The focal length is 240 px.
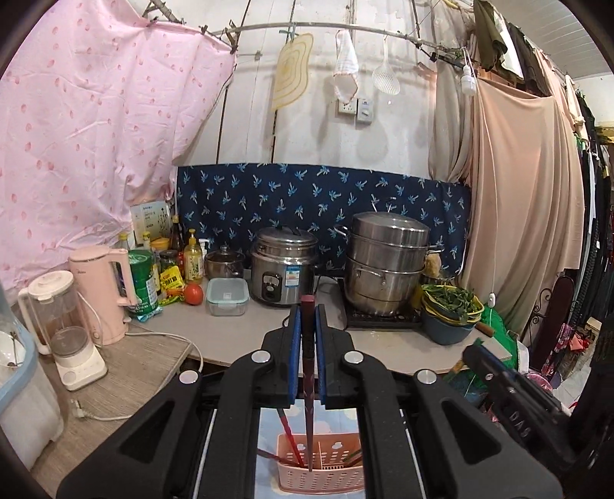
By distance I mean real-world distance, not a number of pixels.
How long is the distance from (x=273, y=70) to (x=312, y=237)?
915 millimetres

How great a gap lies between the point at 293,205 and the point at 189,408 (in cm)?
101.3

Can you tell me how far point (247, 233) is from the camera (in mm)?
1103

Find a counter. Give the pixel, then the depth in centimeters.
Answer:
(238, 338), 64.6 centimeters

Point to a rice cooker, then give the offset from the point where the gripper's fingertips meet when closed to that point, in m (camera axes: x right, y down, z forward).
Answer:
(284, 265), offset (-0.078, 0.021, 0.662)

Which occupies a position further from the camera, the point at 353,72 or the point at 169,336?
the point at 353,72

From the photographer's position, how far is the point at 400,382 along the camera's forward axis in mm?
68

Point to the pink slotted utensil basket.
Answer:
[322,480]

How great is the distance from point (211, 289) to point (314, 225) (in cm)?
52.3

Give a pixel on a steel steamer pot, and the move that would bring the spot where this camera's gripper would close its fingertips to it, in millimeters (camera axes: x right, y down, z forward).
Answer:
(388, 261), offset (247, 4, 567)

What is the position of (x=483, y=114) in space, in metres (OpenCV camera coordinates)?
(0.828, -0.634, 0.744)

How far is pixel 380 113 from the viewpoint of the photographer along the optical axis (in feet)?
3.365

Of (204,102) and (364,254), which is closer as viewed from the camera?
(364,254)

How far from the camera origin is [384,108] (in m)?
1.018

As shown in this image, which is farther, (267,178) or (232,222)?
(232,222)

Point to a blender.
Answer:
(65, 330)

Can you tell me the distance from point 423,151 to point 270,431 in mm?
1335

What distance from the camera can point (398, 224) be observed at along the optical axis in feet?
2.228

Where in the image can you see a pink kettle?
(103,292)

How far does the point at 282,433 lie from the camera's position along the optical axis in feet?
0.877

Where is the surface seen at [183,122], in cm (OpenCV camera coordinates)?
(-56.5, -57.3, 85.1)

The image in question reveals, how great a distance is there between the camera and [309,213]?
40.96 inches

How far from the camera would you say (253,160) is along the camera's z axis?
1.091 m
